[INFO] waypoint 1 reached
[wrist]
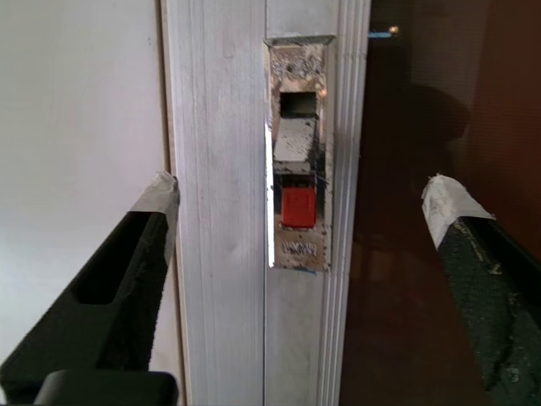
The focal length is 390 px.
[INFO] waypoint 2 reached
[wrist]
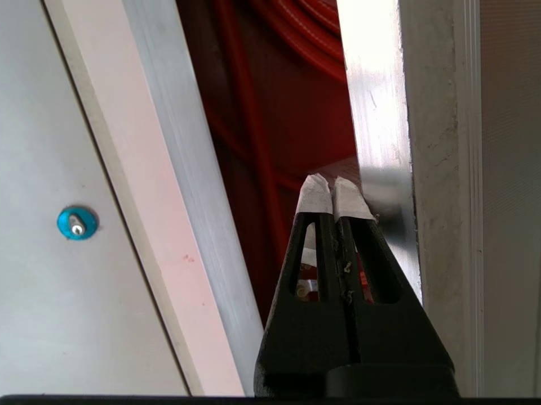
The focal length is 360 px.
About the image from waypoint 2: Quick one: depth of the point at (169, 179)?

From where the picture was taken, the point at (169, 179) is about 49.6 cm away.

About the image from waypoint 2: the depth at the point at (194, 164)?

The point at (194, 164) sits 30.7 cm from the camera.

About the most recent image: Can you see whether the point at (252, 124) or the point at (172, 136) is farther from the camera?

Between the point at (252, 124) and the point at (172, 136), the one lying at greater depth is the point at (252, 124).

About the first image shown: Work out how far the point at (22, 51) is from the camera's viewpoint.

Relative to the camera, the point at (22, 51) sits at a depth of 40.3 cm.

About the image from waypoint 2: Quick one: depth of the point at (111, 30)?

The point at (111, 30) is at a depth of 44.5 cm.

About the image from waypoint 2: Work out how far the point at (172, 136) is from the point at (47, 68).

The actual distance between the point at (172, 136) and the point at (47, 68) is close to 29.4 cm.

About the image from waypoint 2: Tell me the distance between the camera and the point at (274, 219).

The z-distance from the camera to the point at (274, 219) is 43.8 cm.

